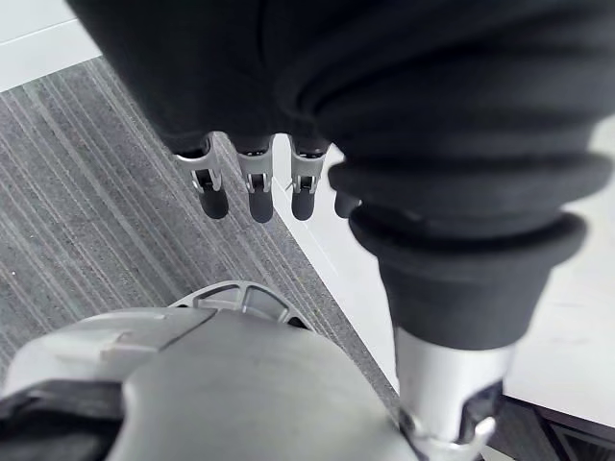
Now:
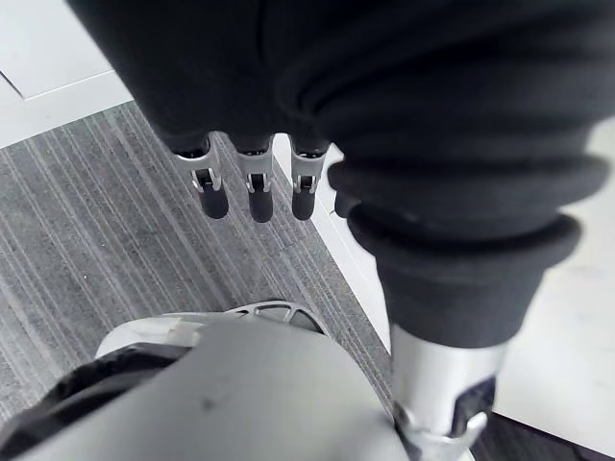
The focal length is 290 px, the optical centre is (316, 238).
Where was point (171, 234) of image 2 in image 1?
[111, 221]
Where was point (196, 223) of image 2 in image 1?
[139, 206]
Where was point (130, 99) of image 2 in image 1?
[53, 70]
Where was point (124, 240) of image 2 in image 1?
[56, 229]
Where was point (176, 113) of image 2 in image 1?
on the gripper
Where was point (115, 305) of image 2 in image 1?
[52, 303]
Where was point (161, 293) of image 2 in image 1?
[105, 286]
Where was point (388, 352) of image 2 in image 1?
[356, 331]
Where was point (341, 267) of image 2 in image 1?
[303, 247]
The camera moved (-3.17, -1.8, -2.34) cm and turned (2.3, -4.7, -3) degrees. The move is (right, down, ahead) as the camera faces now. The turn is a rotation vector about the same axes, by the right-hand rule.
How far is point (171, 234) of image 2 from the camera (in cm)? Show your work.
Same point in image 1: (111, 221)
Lens distortion: small
With the camera's turn undone = (111, 221) rotated by (-2.3, 4.7, 3) degrees = (146, 224)
Parallax in x = 146 - 171 = -25 px
Pixels from centre = 146 - 316 = -170 px
Depth = (focal length * move right - pixels from centre * move ahead) / parallax = (290 * (-3.17) - (-170) * (-2.34)) / (-25) = (-919.3 - 397.8) / (-25) = -1317.1 / (-25) = 52.7 cm
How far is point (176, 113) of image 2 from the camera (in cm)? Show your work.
Same point in image 1: it moves with the camera, so can't triangulate
Depth by eye ~ 8.0 cm
